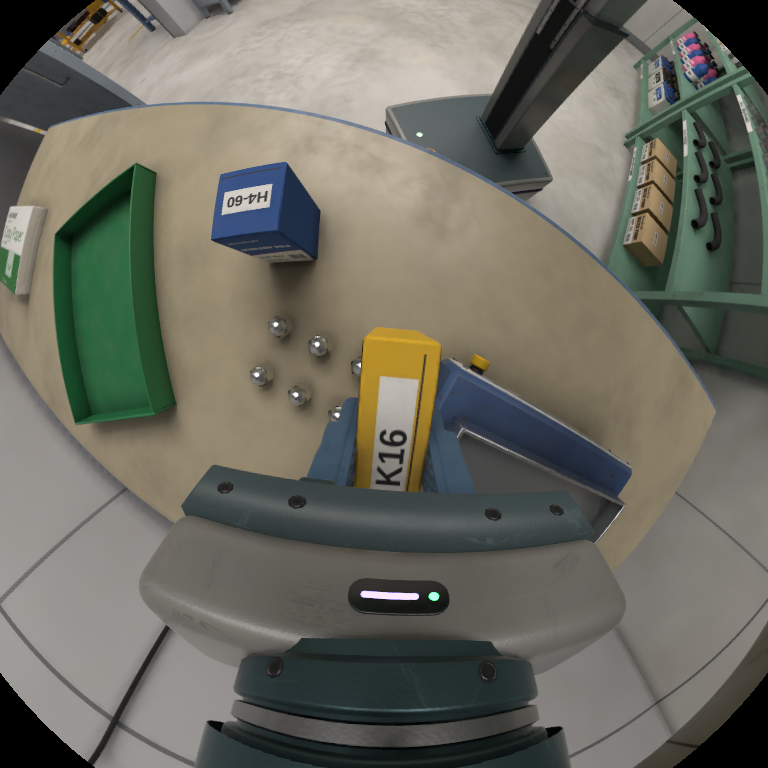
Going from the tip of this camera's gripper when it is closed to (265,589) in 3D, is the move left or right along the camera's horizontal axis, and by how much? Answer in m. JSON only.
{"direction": "left", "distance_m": 0.026}

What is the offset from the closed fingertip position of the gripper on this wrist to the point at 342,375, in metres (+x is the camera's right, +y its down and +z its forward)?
(-0.050, -0.028, 0.160)

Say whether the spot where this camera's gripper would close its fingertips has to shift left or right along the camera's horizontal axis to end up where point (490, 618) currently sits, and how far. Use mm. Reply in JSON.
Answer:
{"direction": "right", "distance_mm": 16}

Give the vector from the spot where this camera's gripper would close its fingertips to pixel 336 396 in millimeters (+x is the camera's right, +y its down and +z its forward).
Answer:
(-58, -4, 166)

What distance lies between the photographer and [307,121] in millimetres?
248

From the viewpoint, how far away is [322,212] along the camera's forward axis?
0.919ft

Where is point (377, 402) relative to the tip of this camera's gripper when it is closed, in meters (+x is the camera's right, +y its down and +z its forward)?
(-0.006, -0.011, -0.048)

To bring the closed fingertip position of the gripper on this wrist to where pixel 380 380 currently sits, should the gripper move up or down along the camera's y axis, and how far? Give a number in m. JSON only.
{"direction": "up", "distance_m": 0.020}

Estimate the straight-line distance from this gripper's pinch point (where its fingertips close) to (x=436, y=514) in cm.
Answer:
9.8

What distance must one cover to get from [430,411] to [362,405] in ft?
0.090

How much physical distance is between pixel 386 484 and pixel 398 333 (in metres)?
0.072

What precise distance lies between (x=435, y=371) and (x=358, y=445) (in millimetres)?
44

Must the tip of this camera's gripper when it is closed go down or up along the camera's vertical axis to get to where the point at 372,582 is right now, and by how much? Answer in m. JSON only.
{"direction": "down", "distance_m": 0.020}

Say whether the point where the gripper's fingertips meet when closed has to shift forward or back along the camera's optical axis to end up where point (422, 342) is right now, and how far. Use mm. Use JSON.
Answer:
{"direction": "back", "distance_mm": 53}

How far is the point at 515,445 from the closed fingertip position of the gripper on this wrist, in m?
0.154

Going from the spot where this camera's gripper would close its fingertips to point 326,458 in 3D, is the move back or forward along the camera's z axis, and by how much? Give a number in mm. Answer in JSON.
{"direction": "back", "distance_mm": 59}

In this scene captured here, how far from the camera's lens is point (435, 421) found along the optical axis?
14.0cm

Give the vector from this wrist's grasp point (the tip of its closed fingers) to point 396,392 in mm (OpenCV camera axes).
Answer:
(1, -15, -50)

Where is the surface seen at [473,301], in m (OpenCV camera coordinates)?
(0.099, -0.091, 0.301)

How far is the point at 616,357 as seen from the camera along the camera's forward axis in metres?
0.311
